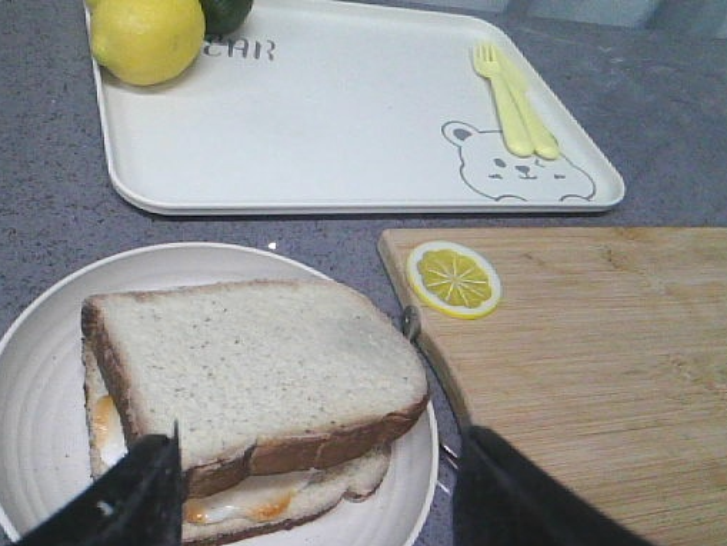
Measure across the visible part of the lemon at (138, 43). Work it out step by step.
Real size ≈ 7.3 cm
Edge pixels: (90, 43), (202, 43)
Apparent size = 202 - 90 = 112 px
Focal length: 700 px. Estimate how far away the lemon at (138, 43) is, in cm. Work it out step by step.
Depth = focal length · real size / apparent size = 700 · 7.3 / 112 = 45.6 cm
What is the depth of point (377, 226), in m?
0.454
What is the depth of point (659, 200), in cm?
55.8
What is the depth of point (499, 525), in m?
0.097
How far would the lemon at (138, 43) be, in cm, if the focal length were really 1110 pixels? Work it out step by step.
Depth = focal length · real size / apparent size = 1110 · 7.3 / 112 = 72.3 cm
